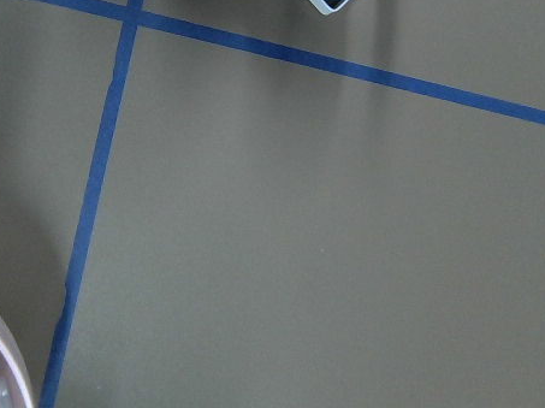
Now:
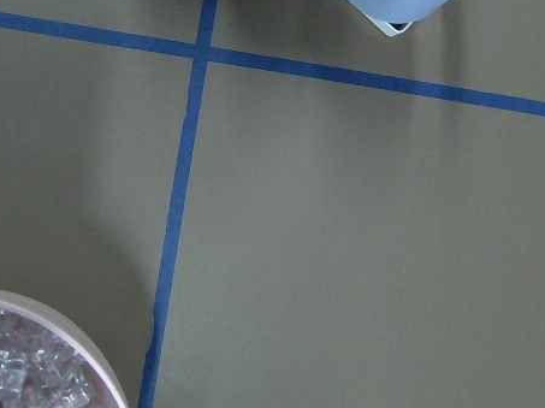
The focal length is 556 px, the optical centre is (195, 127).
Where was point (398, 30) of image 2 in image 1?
[333, 8]
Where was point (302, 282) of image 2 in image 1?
[221, 257]
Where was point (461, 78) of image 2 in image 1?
[391, 62]
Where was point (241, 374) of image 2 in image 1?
[153, 348]
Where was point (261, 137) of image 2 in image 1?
[189, 108]
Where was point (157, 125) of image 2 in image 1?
[80, 89]
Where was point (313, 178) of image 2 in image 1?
[238, 153]
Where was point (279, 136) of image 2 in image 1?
[207, 108]
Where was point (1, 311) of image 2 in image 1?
out of view
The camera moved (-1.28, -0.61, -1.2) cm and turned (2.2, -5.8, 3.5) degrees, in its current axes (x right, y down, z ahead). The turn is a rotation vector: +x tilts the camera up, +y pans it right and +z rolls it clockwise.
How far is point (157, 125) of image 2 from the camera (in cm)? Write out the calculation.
Same point in image 1: (80, 89)
Lens distortion: small
Without the rotation = (80, 89) rotated by (-2.2, 5.8, -3.5) degrees = (136, 116)
Disparity in x = 136 - 157 = -21 px
Pixels from centre = 136 - 195 = -59 px
Depth = (focal length · move right - pixels from centre · move ahead) / disparity = (556 · (-1.28) - (-59) · (-1.2)) / (-21) = (-711.68 - 70.8) / (-21) = -782.48 / (-21) = 37.3 cm
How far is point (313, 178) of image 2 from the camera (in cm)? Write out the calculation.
Same point in image 1: (238, 153)
Lens distortion: small
Without the rotation = (238, 153) rotated by (-2.2, 5.8, -3.5) degrees = (298, 170)
Disparity in x = 298 - 313 = -15 px
Pixels from centre = 298 - 195 = 103 px
Depth = (focal length · move right - pixels from centre · move ahead) / disparity = (556 · (-1.28) - 103 · (-1.2)) / (-15) = (-711.68 - (-123.6)) / (-15) = -588.08 / (-15) = 39.2 cm
